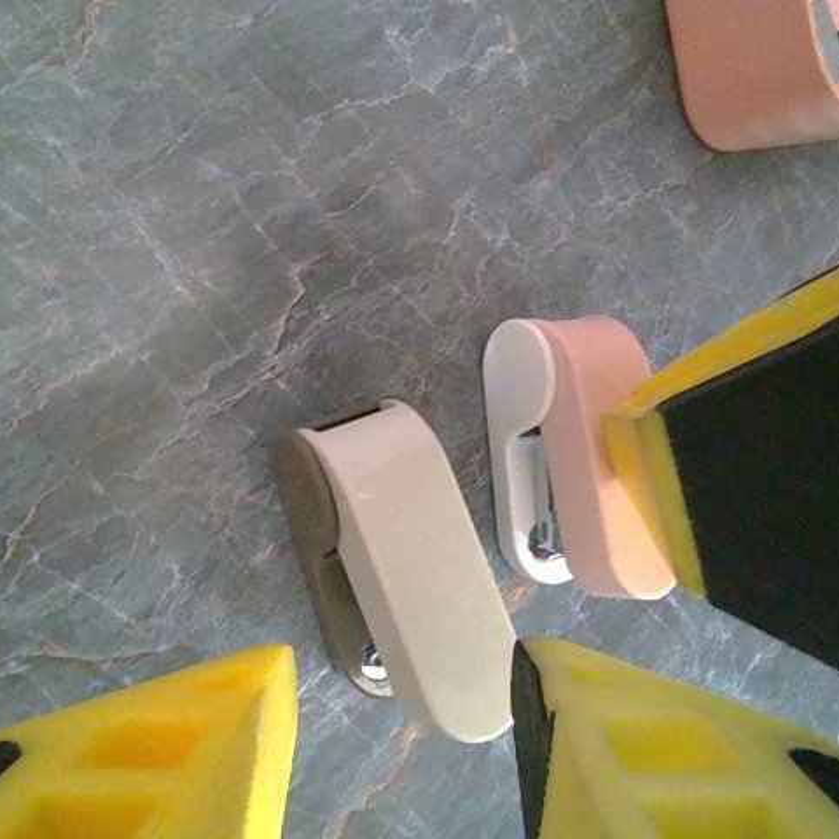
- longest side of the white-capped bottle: not found
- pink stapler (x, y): (x=598, y=464)
